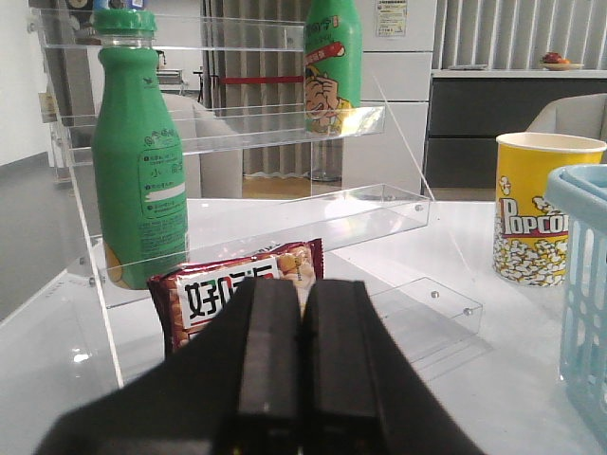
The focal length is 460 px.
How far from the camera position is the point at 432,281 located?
59.9 centimetres

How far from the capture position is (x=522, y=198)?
1.827 feet

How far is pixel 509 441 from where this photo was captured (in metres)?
0.35

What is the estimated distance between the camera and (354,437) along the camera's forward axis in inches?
2.69

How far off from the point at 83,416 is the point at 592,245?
0.36 m

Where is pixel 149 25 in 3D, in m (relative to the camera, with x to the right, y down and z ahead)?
(-0.108, -0.127, 0.328)

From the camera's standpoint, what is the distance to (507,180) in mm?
567

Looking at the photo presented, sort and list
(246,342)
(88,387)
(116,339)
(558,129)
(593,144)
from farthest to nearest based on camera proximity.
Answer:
(558,129)
(593,144)
(116,339)
(88,387)
(246,342)

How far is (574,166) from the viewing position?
0.39m

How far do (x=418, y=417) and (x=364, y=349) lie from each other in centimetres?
1.8

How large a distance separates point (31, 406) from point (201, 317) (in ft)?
0.60

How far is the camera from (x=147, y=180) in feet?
1.12

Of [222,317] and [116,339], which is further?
[116,339]

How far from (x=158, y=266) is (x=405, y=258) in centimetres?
40.8

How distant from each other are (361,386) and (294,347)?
17 mm

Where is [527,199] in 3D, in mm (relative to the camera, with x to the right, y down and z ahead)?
(264, -8, 553)

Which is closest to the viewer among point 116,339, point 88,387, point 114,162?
point 114,162

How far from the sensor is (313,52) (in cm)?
50.1

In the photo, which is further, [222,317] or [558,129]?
[558,129]

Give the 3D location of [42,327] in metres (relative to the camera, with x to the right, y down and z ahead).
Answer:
(-0.278, 0.129, 0.498)

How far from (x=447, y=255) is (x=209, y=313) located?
1.452 ft

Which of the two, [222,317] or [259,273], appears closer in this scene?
[222,317]

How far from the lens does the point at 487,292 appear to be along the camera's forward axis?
1.878ft
